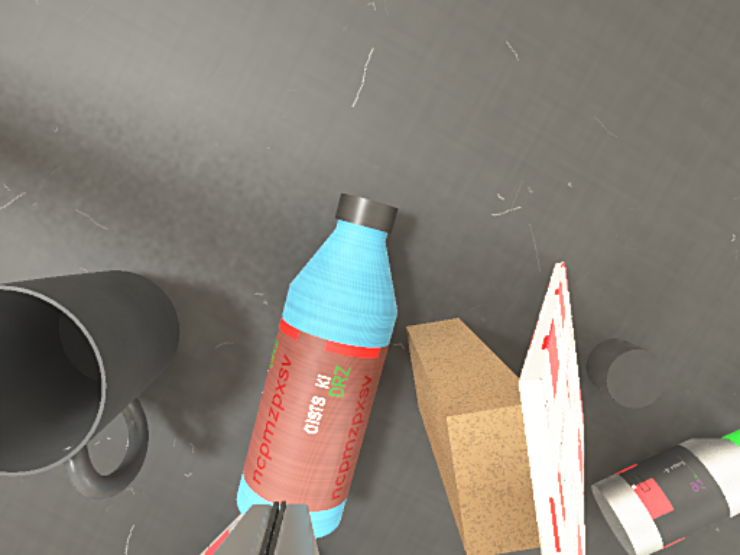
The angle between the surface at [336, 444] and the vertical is 60 degrees.
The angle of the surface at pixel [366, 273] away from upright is 58 degrees.
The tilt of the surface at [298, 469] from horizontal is 2 degrees.
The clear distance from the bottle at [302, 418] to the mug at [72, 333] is 5.0cm.
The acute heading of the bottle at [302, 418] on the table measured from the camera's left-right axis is 75 degrees.
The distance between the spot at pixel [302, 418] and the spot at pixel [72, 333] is 14.9cm.
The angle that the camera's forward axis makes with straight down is 7 degrees.
